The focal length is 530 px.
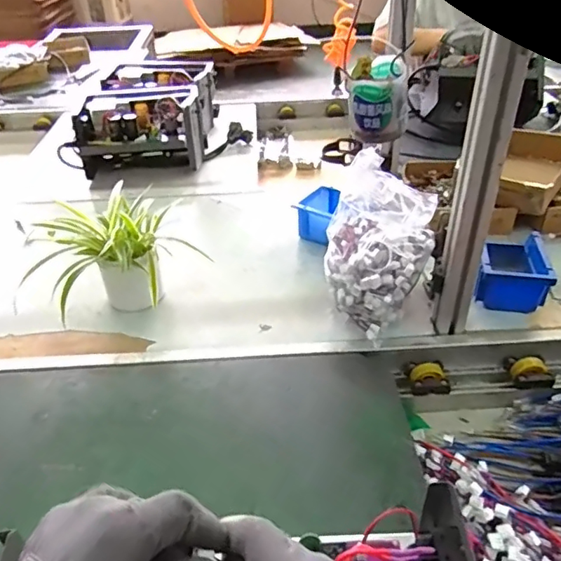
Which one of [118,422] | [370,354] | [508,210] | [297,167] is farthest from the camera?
[297,167]

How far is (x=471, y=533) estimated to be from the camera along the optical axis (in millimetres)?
599

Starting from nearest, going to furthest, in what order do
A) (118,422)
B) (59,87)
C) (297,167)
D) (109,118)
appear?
(118,422), (109,118), (297,167), (59,87)

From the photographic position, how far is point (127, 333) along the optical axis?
81.2 centimetres

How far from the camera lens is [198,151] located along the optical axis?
1.28 metres

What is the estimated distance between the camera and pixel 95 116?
48.09 inches

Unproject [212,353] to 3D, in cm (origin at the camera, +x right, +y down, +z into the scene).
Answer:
(-9.8, 10.6, 76.7)

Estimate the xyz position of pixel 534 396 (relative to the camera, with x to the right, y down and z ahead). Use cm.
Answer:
(36.0, 16.4, 75.1)

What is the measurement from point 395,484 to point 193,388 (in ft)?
0.94

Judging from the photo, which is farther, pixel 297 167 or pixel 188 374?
pixel 297 167

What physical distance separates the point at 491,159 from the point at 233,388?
16.99 inches

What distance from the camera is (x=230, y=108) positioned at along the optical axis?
158.4 cm

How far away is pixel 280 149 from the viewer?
60.54 inches

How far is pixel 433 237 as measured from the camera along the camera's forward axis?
0.78 metres

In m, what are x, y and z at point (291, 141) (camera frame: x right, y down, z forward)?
(0.032, -0.415, 1.582)

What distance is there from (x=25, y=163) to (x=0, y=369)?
0.88 metres

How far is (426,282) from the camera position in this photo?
848 millimetres

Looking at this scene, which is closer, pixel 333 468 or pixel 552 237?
pixel 333 468

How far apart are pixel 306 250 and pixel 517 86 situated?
50.2cm

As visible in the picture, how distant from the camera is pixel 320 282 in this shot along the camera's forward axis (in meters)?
0.92

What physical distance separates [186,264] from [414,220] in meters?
0.39

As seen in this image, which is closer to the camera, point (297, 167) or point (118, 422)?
point (118, 422)

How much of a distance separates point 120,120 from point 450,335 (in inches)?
34.70
